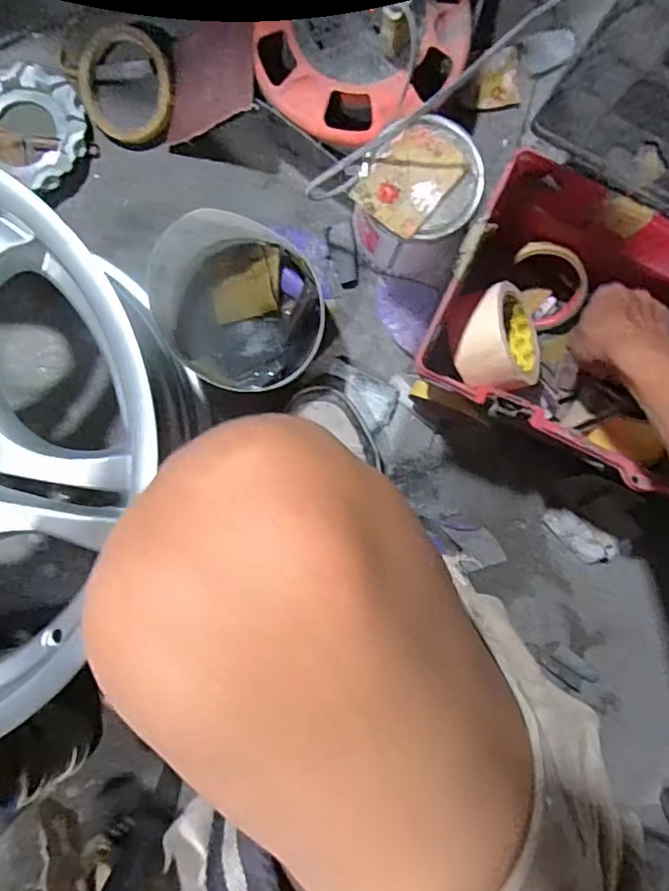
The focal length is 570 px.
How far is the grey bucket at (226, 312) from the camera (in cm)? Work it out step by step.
Edge pixels: (236, 213), (236, 392)
Physical span ≈ 17.5 cm
Span in the image = 392 − 213 = 179 px
Depth = focal length × physical span / span in the image = 570 × 17.5 / 179 = 55.7 cm
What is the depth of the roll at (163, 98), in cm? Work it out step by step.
Edge pixels: (124, 23), (124, 148)
Physical span ≈ 12.6 cm
Span in the image = 148 − 23 = 125 px
Depth = focal length × physical span / span in the image = 570 × 12.6 / 125 = 57.5 cm
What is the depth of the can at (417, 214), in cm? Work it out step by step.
Edge pixels: (446, 118), (382, 274)
Physical span ≈ 15.8 cm
Span in the image = √((446 − 382)² + (274 − 118)²) = 169 px
Depth = focal length × physical span / span in the image = 570 × 15.8 / 169 = 53.3 cm
